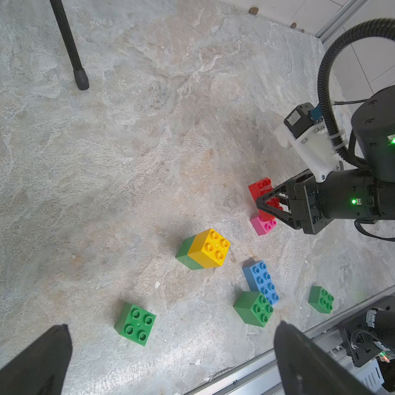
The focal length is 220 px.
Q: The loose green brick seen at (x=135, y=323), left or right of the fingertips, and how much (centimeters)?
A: 4.1 centimeters to the left.
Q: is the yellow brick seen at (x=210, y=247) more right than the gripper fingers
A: Yes.
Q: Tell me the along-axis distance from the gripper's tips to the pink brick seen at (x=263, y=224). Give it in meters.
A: 0.258 meters.
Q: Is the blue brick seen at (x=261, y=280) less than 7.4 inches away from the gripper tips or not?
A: No.
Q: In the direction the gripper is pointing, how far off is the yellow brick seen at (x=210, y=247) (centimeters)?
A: 14.7 centimeters.
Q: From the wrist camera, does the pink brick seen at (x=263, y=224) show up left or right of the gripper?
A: Right.
